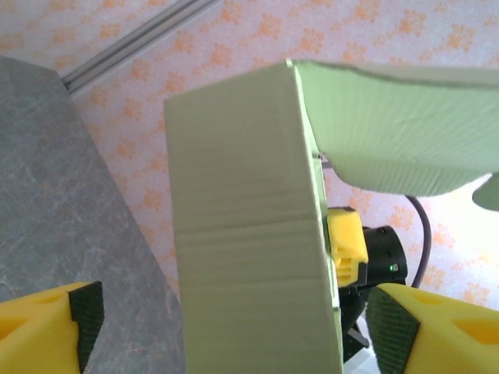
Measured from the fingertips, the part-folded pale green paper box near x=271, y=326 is 0.7 in away.
